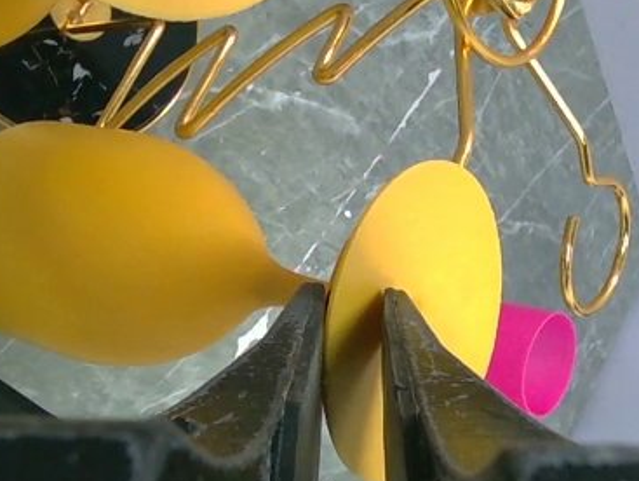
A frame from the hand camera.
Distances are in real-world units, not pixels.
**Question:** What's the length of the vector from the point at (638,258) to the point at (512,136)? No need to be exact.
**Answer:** 462 mm

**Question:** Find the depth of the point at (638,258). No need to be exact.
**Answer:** 1066 mm

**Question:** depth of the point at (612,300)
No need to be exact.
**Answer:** 1017 mm

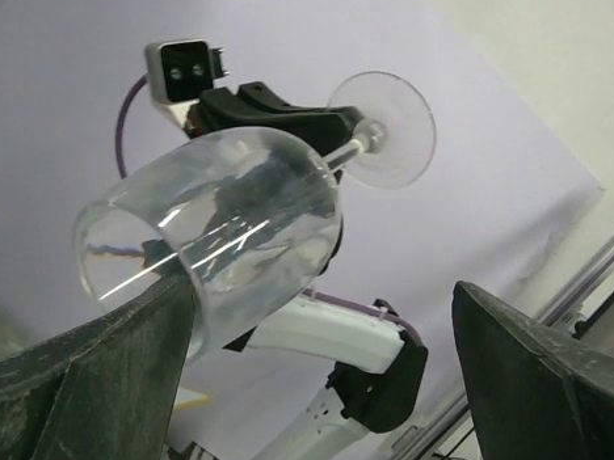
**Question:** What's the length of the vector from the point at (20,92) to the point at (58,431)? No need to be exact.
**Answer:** 919 mm

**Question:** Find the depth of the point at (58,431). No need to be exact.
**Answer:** 82 mm

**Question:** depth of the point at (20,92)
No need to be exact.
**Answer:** 852 mm

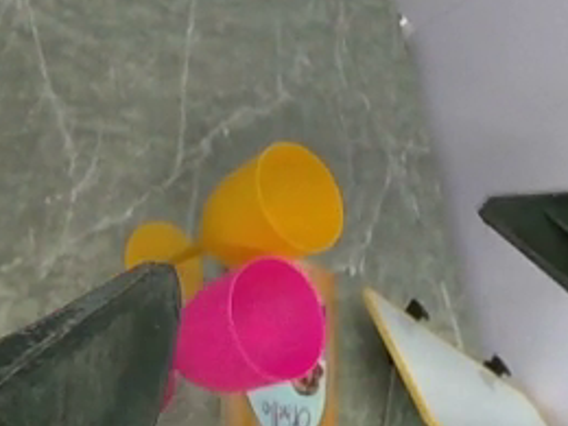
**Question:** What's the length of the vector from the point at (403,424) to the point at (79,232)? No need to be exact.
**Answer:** 380 mm

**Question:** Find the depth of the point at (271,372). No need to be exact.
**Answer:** 579 mm

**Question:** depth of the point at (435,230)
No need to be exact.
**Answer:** 1020 mm

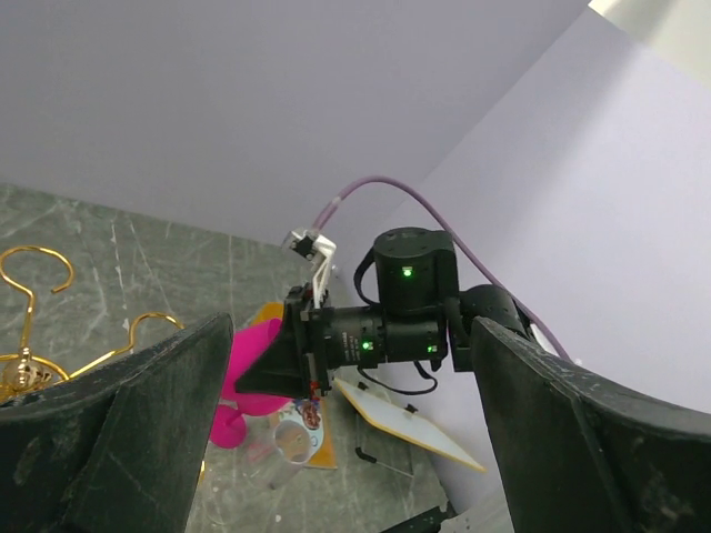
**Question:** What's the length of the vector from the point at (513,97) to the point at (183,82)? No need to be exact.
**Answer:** 723 mm

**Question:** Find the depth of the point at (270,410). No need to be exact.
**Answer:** 619 mm

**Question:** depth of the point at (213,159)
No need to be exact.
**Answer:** 865 mm

